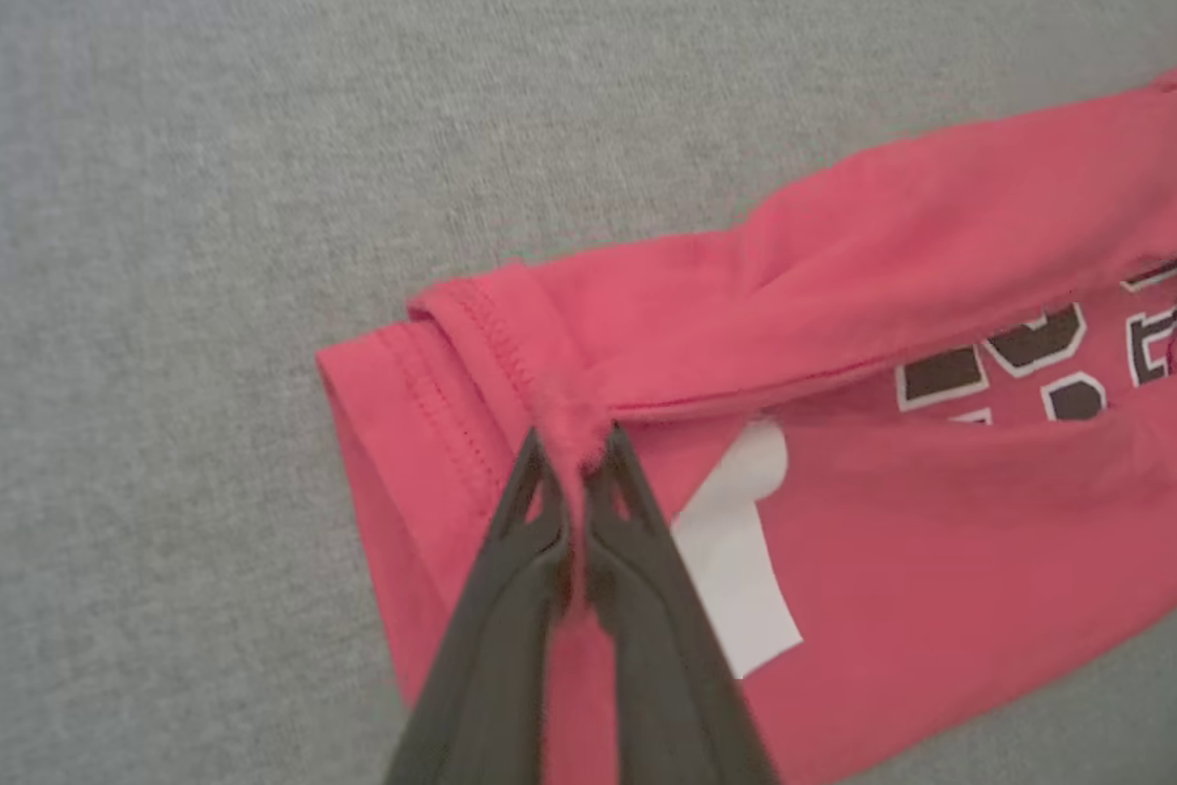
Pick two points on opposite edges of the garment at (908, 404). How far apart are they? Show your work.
Real size ≈ 14.4 cm
Endpoints: (832, 167), (1004, 700)
Size in pixels = sqrt((1004 - 832)^2 + (700 - 167)^2) = 560 px
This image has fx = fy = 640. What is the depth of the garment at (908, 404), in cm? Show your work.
Depth = focal length * real size / size in pixels = 640 * 14.4 / 560 = 16.5 cm
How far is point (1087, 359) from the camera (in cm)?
19.4
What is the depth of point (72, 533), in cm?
11.7
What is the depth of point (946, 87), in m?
0.21
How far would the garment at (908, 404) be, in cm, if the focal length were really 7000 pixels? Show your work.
Depth = focal length * real size / size in pixels = 7000 * 14.4 / 560 = 180.0 cm
